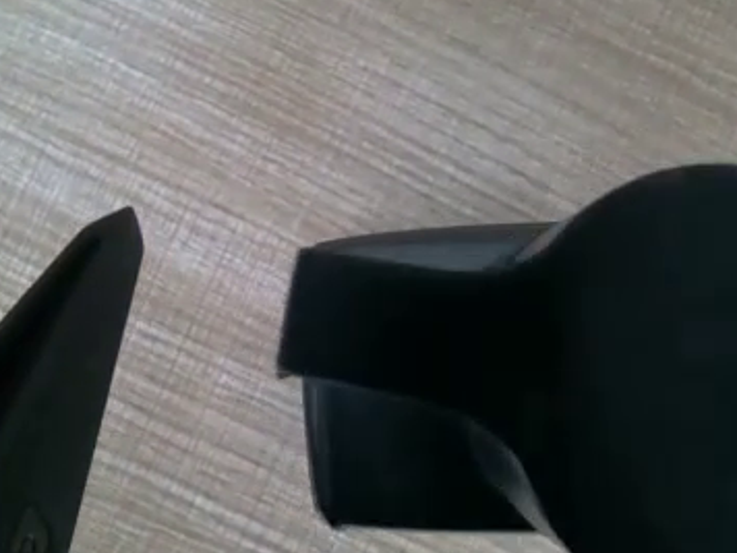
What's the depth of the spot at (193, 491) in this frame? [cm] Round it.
18 centimetres.
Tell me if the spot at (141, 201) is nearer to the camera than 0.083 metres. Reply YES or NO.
NO.
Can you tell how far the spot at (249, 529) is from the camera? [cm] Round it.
It's 18 centimetres away.
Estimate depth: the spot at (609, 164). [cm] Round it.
Looks like 19 centimetres.
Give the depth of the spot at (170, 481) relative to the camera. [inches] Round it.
7 inches from the camera.
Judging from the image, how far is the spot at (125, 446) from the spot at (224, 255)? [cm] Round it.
Somewhere around 6 centimetres.
